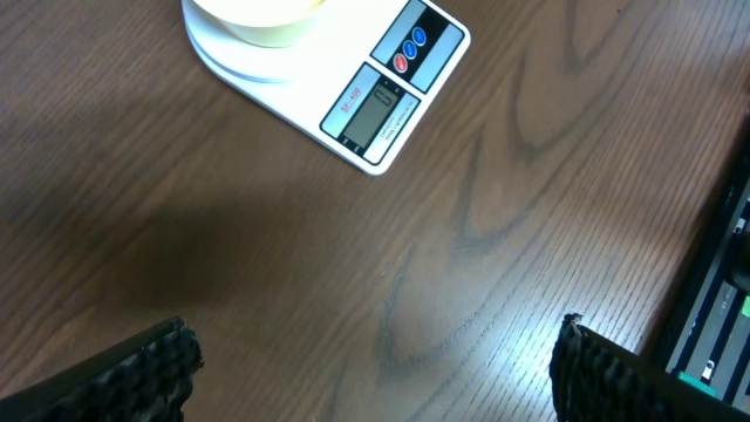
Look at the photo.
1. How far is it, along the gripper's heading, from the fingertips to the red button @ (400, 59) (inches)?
10
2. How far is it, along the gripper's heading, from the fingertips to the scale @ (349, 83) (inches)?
10
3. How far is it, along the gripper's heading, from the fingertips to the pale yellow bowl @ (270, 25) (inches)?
8
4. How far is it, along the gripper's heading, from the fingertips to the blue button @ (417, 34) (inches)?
11
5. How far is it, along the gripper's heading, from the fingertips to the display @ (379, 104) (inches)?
9
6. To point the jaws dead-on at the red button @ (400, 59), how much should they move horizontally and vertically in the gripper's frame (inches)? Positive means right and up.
(1, 2)
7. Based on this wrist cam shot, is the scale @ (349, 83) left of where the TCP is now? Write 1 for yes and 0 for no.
1
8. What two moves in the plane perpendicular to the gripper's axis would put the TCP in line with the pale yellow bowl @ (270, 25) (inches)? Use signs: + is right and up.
(-3, 3)
